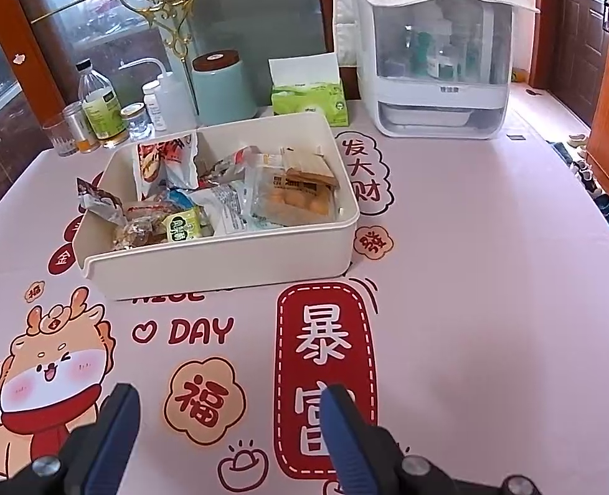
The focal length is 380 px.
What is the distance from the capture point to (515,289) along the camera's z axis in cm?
39.6

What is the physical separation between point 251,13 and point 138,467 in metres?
0.750

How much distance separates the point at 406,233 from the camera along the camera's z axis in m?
0.462

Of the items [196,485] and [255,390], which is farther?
[255,390]

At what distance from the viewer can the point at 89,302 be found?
415mm

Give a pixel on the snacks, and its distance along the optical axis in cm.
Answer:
[228, 193], 46.3 cm

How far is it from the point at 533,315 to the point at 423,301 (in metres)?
0.137

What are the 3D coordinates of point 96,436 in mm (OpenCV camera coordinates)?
(-51, 47, 76)

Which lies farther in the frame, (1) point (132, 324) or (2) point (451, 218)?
(2) point (451, 218)

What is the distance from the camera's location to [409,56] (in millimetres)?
524

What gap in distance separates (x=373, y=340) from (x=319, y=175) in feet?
0.655

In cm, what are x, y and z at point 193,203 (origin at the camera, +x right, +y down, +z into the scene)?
(-14.5, -6.1, 49.0)

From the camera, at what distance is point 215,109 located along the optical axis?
65.4cm

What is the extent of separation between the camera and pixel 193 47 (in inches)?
26.55

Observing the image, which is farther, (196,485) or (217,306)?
(217,306)

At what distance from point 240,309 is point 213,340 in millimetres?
46

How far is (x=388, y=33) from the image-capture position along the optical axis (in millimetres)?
495

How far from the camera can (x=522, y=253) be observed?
433mm
